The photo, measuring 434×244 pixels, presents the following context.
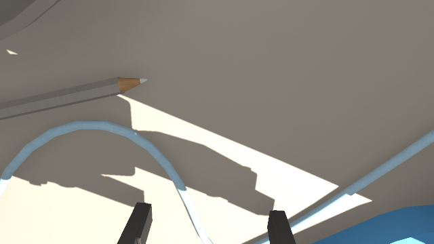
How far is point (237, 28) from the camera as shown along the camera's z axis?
0.12 m

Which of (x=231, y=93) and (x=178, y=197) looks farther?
(x=178, y=197)

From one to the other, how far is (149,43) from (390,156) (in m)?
0.12

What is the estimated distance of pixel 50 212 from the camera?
6.51 inches

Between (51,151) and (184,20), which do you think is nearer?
(184,20)

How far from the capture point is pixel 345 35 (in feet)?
0.39

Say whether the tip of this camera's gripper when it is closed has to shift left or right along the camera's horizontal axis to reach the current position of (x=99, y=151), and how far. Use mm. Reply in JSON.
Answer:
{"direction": "left", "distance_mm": 55}

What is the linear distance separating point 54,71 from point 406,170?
6.74 inches

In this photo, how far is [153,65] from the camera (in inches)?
4.95

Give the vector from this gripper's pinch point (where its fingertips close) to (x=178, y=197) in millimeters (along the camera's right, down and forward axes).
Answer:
(-17, -8, 4)

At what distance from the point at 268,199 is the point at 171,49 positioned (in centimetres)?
9.2

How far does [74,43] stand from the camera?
123 millimetres

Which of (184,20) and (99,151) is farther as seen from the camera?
(99,151)

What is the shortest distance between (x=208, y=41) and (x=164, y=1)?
0.02 meters

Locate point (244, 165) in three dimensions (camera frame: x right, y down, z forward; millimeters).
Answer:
(14, 22, 147)

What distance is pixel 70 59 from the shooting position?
0.13m

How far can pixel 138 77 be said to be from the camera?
0.421 feet

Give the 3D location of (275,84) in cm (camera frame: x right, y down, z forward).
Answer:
(2.5, -1.6, 12.8)

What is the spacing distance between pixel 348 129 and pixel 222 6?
7.9 centimetres

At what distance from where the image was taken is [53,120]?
139 millimetres

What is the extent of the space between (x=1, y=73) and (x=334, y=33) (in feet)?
0.47

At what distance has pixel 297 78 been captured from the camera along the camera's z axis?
126 millimetres

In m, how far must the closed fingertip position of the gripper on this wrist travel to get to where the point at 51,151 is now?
0.09

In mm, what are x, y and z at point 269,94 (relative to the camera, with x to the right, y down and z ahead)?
(23, -12, 130)
